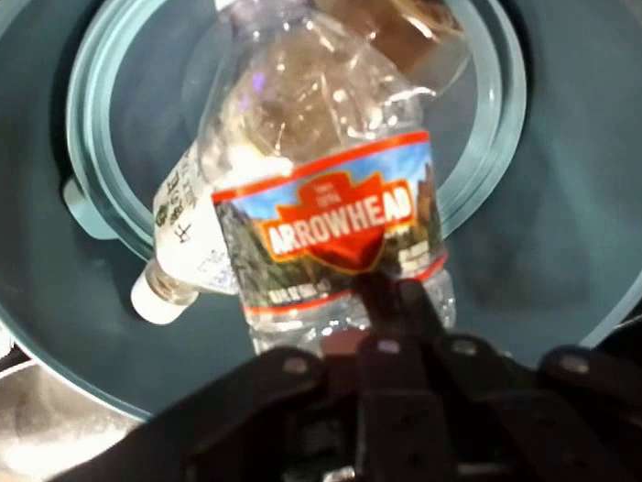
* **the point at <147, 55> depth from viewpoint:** 318 mm
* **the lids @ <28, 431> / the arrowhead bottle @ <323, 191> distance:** 397 mm
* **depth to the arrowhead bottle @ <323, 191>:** 167 mm
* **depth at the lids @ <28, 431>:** 469 mm
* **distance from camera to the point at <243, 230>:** 176 mm
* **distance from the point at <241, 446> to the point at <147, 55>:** 257 mm
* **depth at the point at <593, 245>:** 339 mm
